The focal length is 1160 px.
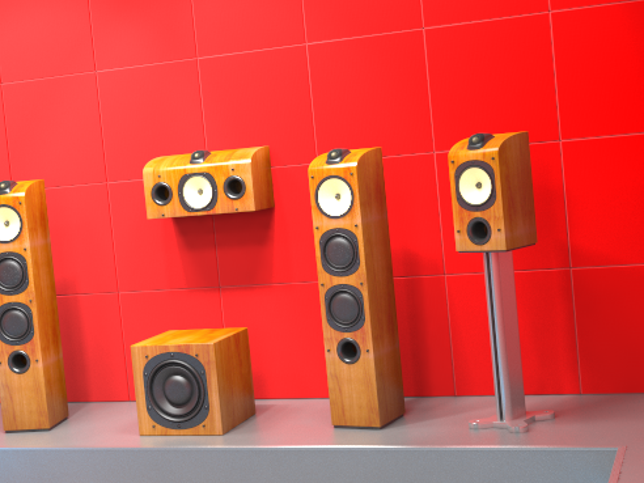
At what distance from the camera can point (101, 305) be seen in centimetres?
526

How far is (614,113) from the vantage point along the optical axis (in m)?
4.47

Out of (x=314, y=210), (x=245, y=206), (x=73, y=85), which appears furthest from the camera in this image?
(x=73, y=85)

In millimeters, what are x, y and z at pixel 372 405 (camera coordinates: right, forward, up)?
(185, 4321, -605)

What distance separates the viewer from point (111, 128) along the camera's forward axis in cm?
515

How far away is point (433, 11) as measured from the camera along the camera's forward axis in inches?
183

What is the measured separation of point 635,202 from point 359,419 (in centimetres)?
134

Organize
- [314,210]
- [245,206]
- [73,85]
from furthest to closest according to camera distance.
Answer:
[73,85] → [245,206] → [314,210]

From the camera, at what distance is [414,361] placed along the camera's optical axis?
15.8 ft

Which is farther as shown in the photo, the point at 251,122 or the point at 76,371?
the point at 76,371

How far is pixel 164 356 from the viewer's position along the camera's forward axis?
14.7 ft

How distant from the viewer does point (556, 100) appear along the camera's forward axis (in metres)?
4.54

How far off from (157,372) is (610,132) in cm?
198

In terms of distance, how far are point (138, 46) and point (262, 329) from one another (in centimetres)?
136

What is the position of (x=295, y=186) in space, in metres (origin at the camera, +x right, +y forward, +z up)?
(-0.11, 4.90, 0.23)

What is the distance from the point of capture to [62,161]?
5.25m

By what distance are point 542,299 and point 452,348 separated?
42 centimetres

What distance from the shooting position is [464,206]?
4148mm

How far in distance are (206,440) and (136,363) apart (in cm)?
42

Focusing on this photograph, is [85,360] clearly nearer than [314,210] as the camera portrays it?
No

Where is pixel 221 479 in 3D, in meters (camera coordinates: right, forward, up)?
(-0.37, 4.27, -0.87)

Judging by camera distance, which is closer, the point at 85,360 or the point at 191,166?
the point at 191,166

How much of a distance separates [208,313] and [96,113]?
1033 mm
